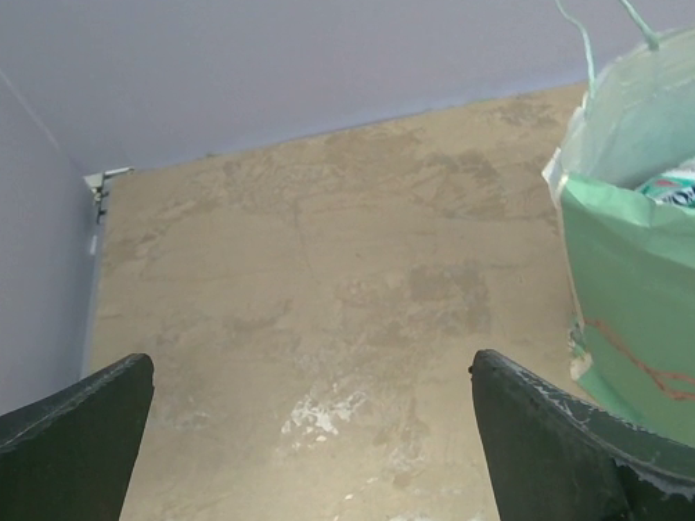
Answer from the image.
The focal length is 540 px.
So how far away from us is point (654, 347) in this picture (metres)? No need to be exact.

0.33 metres

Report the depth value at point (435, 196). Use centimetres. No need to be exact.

59 centimetres

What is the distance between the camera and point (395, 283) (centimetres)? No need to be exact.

53 centimetres

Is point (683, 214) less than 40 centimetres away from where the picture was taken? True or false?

True

